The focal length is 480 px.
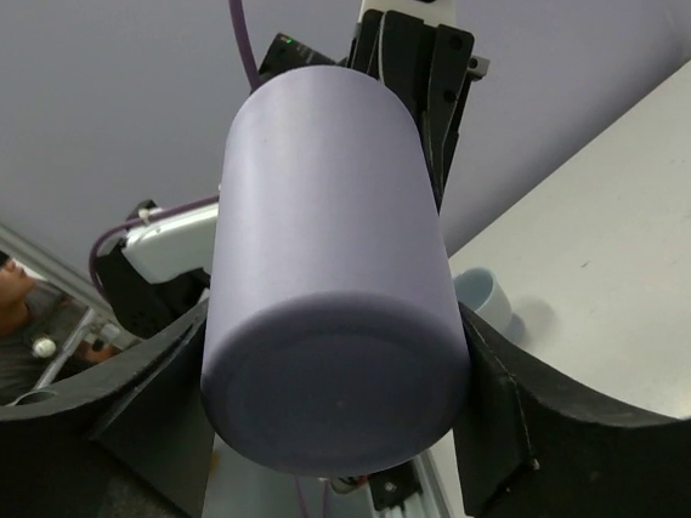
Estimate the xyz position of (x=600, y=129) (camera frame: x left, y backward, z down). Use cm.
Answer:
(-45.5, -83.2, -23.2)

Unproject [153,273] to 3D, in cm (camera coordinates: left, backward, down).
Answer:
(18.8, -47.0, 1.4)

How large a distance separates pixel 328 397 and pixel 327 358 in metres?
0.012

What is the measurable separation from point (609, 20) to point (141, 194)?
0.809 m

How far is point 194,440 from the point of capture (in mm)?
110

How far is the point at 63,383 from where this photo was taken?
8.5 cm

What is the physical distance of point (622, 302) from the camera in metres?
0.564

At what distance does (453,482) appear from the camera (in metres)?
0.574

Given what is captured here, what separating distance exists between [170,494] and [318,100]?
0.107m

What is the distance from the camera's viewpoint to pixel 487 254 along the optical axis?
797 mm

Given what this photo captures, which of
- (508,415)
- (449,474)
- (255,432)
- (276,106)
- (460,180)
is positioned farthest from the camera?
(460,180)

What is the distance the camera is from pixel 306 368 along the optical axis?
0.095m

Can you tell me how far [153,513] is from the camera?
3.53 inches

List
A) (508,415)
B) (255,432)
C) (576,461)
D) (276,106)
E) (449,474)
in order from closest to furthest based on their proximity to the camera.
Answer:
1. (576,461)
2. (508,415)
3. (255,432)
4. (276,106)
5. (449,474)

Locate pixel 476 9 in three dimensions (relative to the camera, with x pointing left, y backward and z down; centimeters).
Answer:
(-20.2, -71.7, -38.5)

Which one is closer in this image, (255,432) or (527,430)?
(527,430)

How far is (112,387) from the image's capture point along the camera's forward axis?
0.265ft

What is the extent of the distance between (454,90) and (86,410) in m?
0.223

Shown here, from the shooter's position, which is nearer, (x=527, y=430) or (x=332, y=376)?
(x=527, y=430)

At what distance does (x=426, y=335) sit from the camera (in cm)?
9.4

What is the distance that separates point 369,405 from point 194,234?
375mm

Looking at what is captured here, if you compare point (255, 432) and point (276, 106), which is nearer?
point (255, 432)

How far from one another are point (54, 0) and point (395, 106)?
0.697 meters
